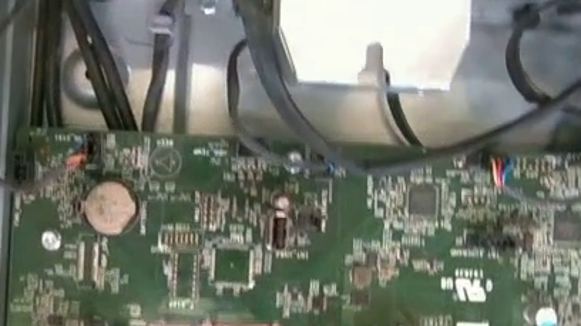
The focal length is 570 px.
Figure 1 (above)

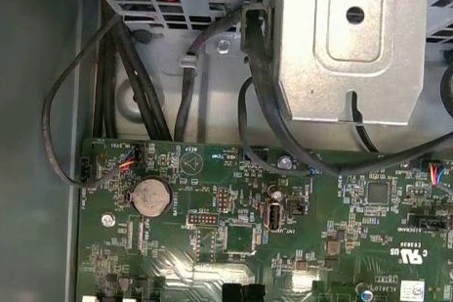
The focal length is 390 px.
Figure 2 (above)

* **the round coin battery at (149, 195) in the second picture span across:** 2.2 cm
